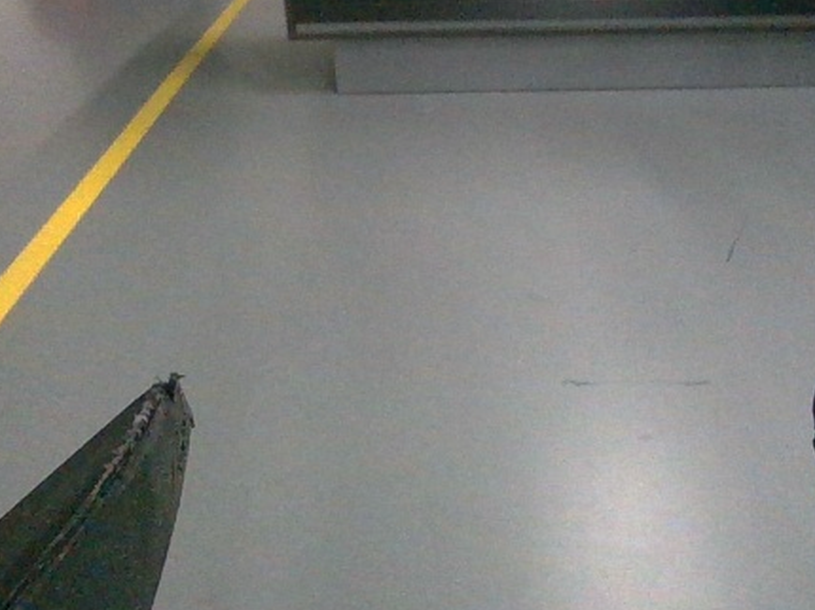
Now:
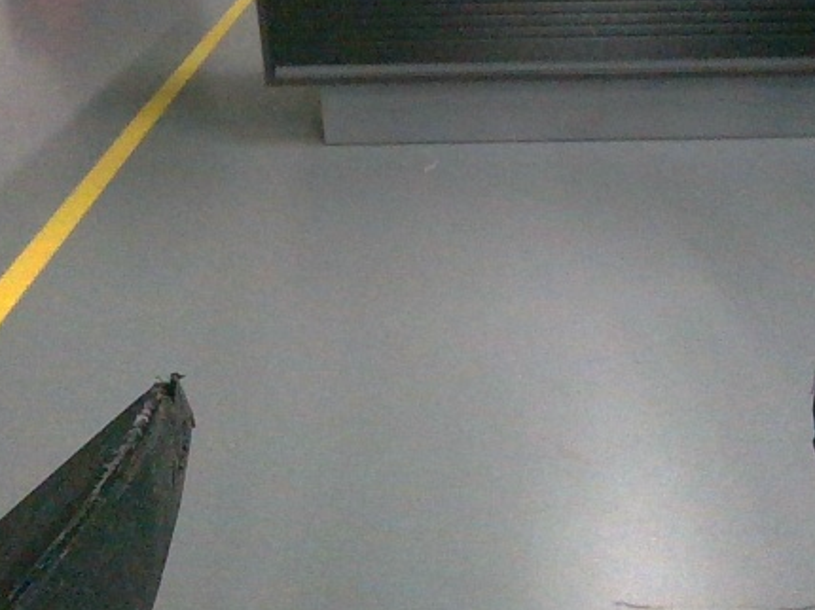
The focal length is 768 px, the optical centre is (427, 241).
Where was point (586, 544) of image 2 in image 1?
[559, 417]
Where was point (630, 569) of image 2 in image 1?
[595, 434]
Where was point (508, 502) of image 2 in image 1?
[495, 387]
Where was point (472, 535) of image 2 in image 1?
[464, 410]
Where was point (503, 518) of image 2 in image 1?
[490, 398]
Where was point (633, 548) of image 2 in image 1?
[599, 419]
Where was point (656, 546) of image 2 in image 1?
[618, 418]
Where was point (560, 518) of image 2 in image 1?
[538, 398]
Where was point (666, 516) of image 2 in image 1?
[627, 396]
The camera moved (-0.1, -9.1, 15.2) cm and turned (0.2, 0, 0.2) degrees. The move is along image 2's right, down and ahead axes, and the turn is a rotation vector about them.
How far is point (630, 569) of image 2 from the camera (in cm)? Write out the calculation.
Match in image 1: (595, 434)
Lens distortion: small
With the camera's turn undone = (595, 434) rotated by (-0.2, 0, -0.2) degrees = (596, 436)
Disparity in y = 436 − 569 = -133 px
Pixels from centre = 436 − 241 = 195 px
Depth = (focal length × move down − pixels from centre × move ahead) / disparity = (768 × (-9.1) − 195 × 15.2) / (-133) = (-6988.8 − 2964) / (-133) = -9952.8 / (-133) = 74.8 cm
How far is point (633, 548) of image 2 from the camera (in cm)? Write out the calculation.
Match in image 1: (599, 419)
Lens distortion: small
With the camera's turn undone = (599, 419) rotated by (-0.2, 0, -0.2) degrees = (600, 421)
Disparity in y = 421 − 548 = -127 px
Pixels from centre = 421 − 241 = 180 px
Depth = (focal length × move down − pixels from centre × move ahead) / disparity = (768 × (-9.1) − 180 × 15.2) / (-127) = (-6988.8 − 2736) / (-127) = -9724.8 / (-127) = 76.6 cm
